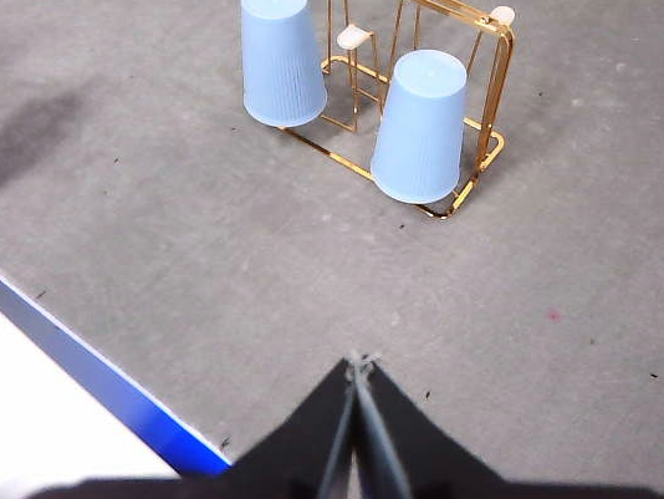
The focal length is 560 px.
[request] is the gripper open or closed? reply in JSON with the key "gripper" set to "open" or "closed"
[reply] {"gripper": "closed"}
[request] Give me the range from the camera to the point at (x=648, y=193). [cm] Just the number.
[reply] 53.6
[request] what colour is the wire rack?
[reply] The wire rack is gold.
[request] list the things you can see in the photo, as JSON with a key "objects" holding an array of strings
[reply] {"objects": ["cup", "cup", "wire rack", "grey surface", "white area with a blue edge", "gripper"]}
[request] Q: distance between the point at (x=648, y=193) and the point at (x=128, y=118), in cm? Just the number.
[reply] 53.5
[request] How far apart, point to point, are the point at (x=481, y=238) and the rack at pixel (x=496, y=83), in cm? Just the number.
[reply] 14.1
